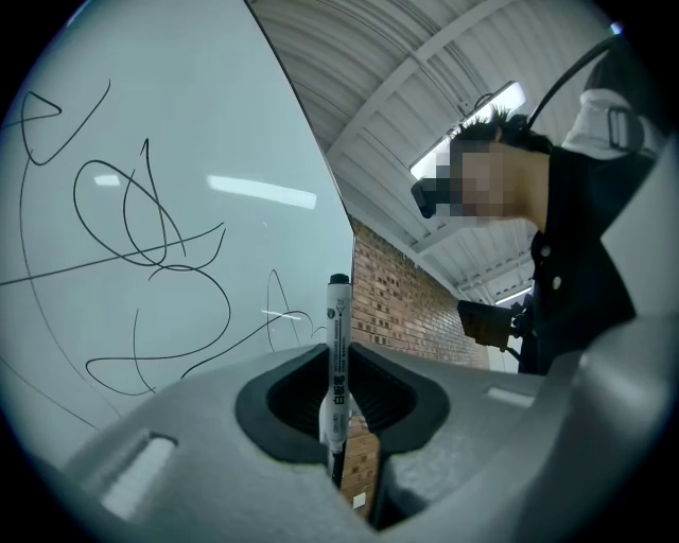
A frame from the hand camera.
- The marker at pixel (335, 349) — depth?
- 0.10 metres
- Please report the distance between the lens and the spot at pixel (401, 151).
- 1.29 metres
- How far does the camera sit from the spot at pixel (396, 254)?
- 1.80 metres
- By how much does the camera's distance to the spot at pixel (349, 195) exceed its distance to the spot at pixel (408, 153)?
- 0.47 metres
